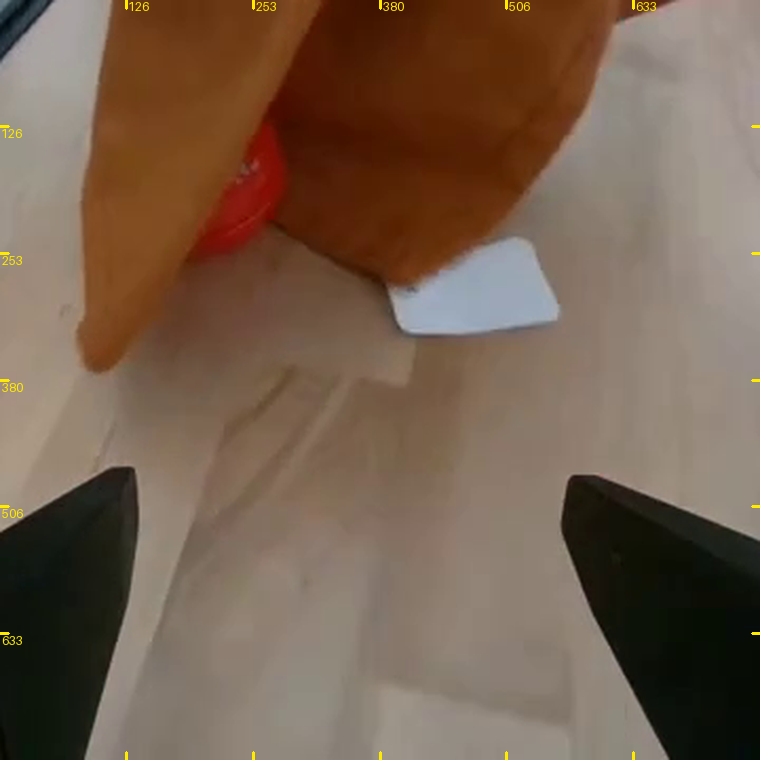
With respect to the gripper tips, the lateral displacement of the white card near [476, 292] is 4.9 cm right.
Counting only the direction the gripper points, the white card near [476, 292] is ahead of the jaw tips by 11.1 cm.
